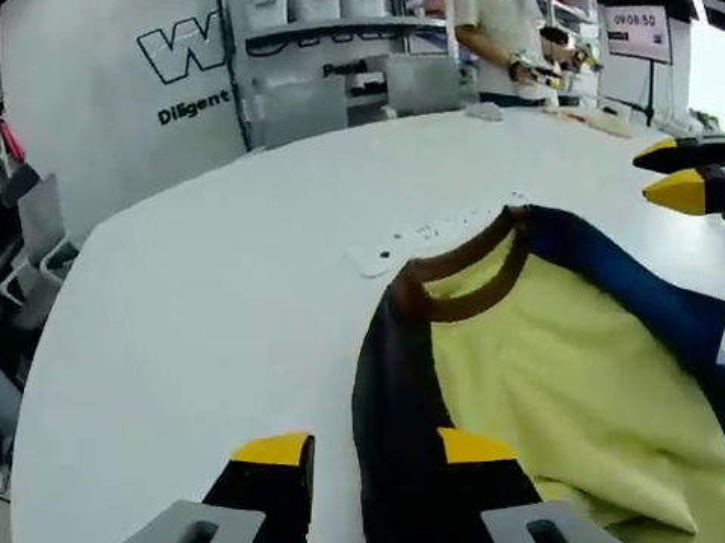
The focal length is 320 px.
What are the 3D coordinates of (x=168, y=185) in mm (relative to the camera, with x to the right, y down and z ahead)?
(-1414, -649, 1986)

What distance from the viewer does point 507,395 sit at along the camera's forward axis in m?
0.172

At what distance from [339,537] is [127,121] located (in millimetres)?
2487

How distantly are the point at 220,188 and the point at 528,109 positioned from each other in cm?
113.7

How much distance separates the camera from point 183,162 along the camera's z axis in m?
1.986

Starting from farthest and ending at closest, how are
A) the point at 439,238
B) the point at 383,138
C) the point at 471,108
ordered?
1. the point at 471,108
2. the point at 383,138
3. the point at 439,238

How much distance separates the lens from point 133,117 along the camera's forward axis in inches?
63.49

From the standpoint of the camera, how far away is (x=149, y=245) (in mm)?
427

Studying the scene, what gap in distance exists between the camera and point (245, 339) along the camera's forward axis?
0.245 m

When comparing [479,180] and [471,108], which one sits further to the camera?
[471,108]

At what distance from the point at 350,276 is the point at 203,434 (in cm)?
18.5

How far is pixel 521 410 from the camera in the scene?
0.523 feet

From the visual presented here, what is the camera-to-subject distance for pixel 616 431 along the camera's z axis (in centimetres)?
12.3

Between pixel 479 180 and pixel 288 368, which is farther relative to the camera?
pixel 479 180

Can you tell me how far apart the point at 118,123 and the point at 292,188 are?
2099 mm

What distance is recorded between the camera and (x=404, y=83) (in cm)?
180.1

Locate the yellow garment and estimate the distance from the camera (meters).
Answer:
(560, 368), 0.179 meters

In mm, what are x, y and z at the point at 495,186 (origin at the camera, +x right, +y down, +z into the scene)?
(189, -124, 422)
